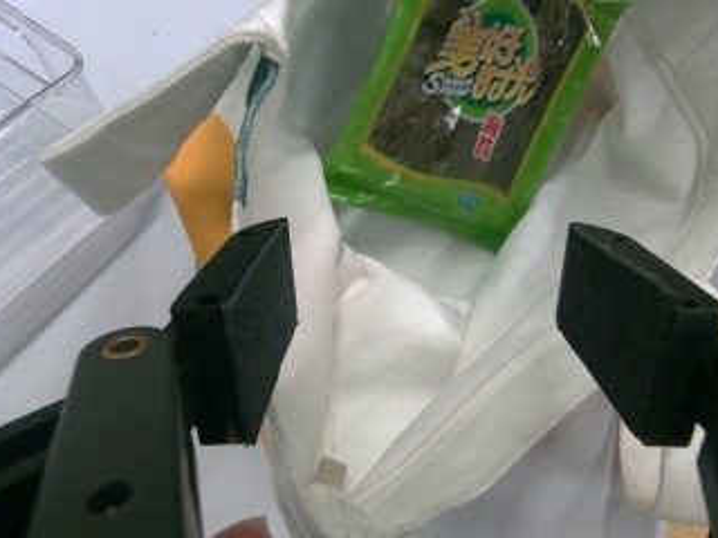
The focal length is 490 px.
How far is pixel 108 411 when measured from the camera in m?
0.063

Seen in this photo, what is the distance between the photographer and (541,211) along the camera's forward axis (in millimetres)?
236

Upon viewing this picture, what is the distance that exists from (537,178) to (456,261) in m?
0.058

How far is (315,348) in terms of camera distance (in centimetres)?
15.5

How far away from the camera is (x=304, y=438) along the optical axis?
14.1cm

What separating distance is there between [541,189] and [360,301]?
5.13 inches

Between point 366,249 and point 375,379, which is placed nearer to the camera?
point 375,379

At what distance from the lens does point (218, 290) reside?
0.264 feet

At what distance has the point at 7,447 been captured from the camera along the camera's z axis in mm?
70

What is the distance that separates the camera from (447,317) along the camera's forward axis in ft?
0.608

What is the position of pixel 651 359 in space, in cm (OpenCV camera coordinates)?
(4.8, 1.5, 7.6)

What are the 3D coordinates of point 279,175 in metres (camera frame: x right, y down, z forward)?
(-0.028, -0.034, 0.178)

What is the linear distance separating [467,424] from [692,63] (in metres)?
0.211

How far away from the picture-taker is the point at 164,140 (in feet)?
0.439

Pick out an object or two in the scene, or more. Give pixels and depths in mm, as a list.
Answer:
- packet [470,101]: 213 mm

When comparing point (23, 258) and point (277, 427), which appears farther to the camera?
point (23, 258)

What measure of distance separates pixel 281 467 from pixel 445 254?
0.163 metres

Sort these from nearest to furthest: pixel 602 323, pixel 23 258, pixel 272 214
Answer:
pixel 602 323 → pixel 272 214 → pixel 23 258
